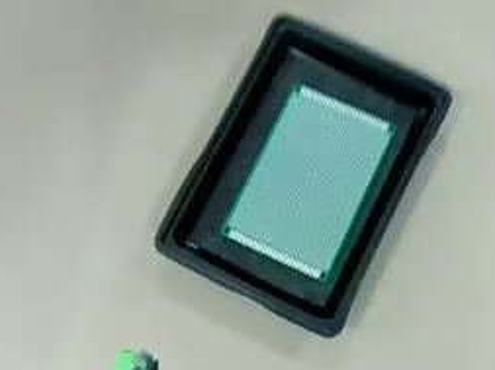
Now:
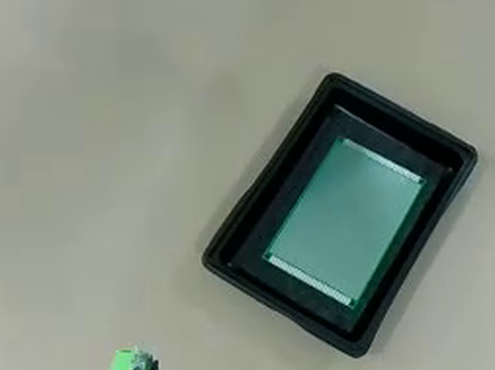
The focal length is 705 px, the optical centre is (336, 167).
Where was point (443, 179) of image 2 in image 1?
[415, 123]
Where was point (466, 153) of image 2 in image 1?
[439, 93]
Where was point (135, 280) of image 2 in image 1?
[90, 269]
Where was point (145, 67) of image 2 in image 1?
[78, 29]
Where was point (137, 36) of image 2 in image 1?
out of view
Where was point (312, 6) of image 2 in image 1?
out of view
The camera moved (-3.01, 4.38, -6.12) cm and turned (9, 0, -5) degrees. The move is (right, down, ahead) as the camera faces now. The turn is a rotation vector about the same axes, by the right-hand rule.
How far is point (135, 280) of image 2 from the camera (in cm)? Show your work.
Same point in image 1: (90, 269)
Lens distortion: too large to triangulate
Depth ≈ 53.0 cm
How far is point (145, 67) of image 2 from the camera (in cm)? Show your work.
Same point in image 1: (78, 29)
Lens distortion: too large to triangulate
Depth ≈ 59.9 cm
